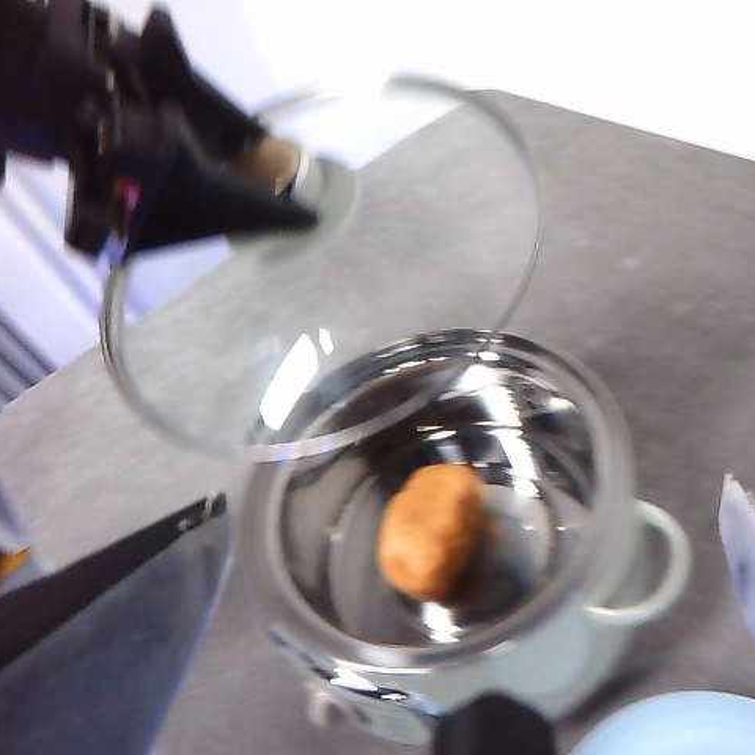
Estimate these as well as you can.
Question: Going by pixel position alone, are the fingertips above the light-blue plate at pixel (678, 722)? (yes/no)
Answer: Yes.

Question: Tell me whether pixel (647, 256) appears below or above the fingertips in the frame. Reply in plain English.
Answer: Pixel (647, 256) appears above the fingertips in the frame.

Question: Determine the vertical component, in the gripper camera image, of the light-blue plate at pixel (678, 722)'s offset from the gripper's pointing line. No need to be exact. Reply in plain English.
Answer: Go 0.27 m down.

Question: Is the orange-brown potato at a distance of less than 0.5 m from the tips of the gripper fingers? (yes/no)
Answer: yes

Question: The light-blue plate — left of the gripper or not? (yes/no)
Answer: no

